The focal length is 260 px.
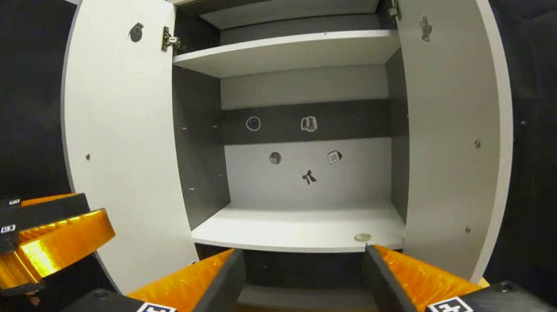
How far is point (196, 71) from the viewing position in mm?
614

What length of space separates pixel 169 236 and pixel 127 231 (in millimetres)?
119

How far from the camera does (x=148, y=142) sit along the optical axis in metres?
0.439

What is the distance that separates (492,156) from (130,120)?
0.510m

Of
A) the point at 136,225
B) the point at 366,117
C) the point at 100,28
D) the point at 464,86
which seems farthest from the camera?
the point at 366,117

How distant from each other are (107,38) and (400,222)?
741 millimetres

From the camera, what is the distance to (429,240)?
1.021 feet

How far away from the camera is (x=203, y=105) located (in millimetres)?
657

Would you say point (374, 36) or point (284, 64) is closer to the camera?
point (374, 36)

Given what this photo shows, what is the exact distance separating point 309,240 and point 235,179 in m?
0.357

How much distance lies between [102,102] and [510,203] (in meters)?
1.381

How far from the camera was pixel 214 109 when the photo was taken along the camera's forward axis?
717mm

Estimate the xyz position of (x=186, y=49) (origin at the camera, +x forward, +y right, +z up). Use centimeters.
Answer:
(56.0, -23.9, 29.9)

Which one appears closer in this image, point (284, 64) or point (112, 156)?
point (112, 156)

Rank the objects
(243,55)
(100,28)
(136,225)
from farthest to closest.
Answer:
(243,55) > (136,225) > (100,28)

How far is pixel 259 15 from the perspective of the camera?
25.37 inches

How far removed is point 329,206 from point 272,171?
0.201m

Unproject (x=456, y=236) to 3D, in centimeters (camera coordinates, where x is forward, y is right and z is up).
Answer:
(23.0, 20.4, -11.4)

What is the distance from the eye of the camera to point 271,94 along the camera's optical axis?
719 millimetres

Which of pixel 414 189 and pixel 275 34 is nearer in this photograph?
pixel 414 189

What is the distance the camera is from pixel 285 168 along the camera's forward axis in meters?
0.745

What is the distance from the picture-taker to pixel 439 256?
268mm

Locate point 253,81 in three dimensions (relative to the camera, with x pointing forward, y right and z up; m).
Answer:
(0.724, -0.077, 0.251)
